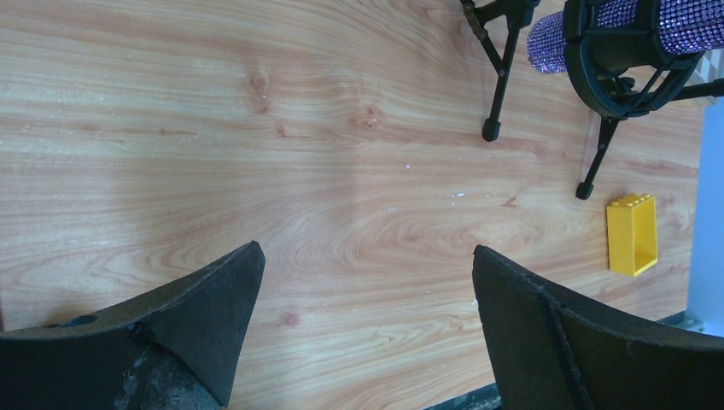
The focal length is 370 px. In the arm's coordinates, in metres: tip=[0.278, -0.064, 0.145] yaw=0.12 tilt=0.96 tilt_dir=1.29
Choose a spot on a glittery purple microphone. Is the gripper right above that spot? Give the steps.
Glittery purple microphone: at (690, 19)
Spot straight below the gripper: (271, 225)
Gap right in the image ~ 0.129 m
Gap up in the image ~ 0.101 m
Image right, in the arm's axes = (cos(yaw), sin(yaw)) = (cos(0.12), sin(0.12)) = (0.993, 0.120)
Image up, in the arm's axes = (-sin(yaw), cos(yaw)) = (-0.120, 0.993)
Move = gap right * image right + gap up * image up = 0.129 * (0.993, 0.120) + 0.101 * (-0.120, 0.993) = (0.116, 0.116) m
New position = tip + move = (0.278, -0.064) + (0.116, 0.116) = (0.394, 0.052) m
Length of the move = sqrt(0.116**2 + 0.116**2) = 0.164 m
Lined up (within 0.02 m)? 0.164 >= 0.02, so no
